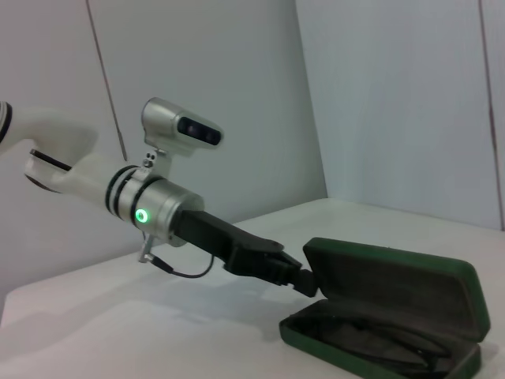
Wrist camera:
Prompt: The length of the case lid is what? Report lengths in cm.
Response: 15.9

